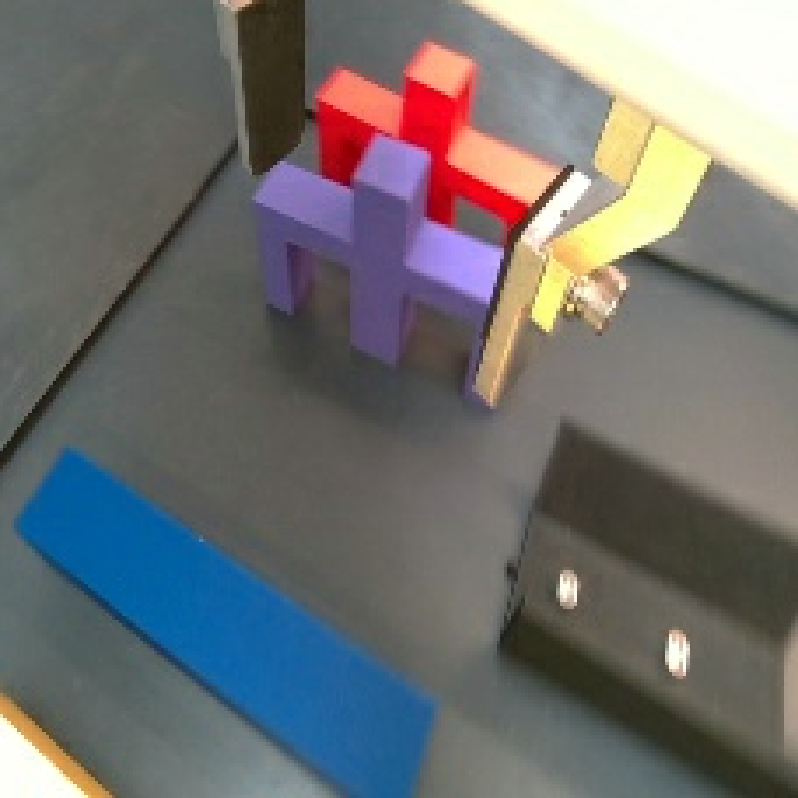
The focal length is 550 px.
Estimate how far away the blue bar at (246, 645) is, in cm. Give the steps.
Physical size ≈ 19.7 cm
Edge pixels: (33, 497), (418, 765)
Size in the image = √((418 − 33)² + (765 − 497)²) = 469 px
Depth = focal length × physical size / size in the image = 550 × 19.7 / 469 = 23.1 cm
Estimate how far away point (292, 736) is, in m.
0.214
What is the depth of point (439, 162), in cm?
32.6
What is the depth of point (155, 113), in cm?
38.6
